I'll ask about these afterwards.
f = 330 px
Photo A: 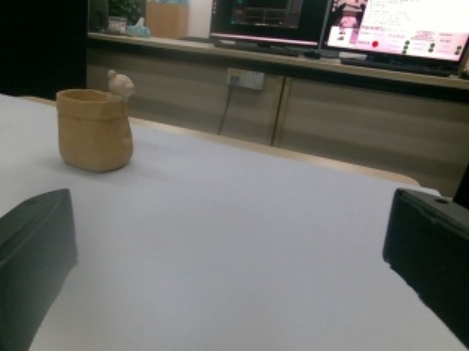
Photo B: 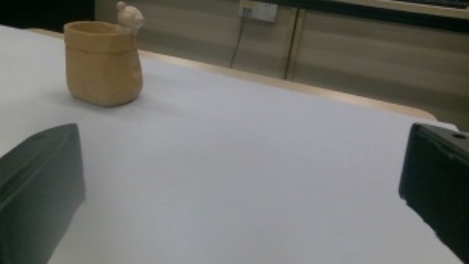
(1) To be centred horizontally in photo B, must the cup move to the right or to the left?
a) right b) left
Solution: a
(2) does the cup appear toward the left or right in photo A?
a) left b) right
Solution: a
